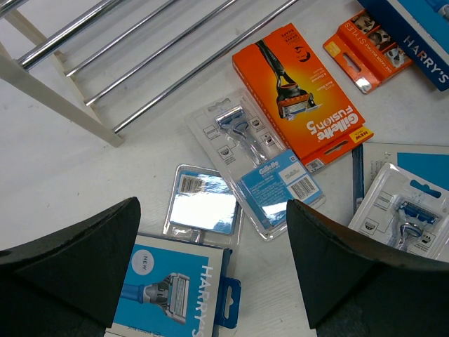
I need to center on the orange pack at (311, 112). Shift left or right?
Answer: Right
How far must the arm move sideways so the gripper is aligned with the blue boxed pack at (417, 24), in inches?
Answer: Right: 9 inches
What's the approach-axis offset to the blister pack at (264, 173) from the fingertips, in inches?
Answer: 5 inches
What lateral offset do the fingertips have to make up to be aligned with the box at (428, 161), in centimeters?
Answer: Right: 25 centimeters
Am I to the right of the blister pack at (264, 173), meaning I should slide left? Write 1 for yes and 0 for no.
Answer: 0
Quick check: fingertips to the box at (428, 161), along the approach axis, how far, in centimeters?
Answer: 14 centimeters
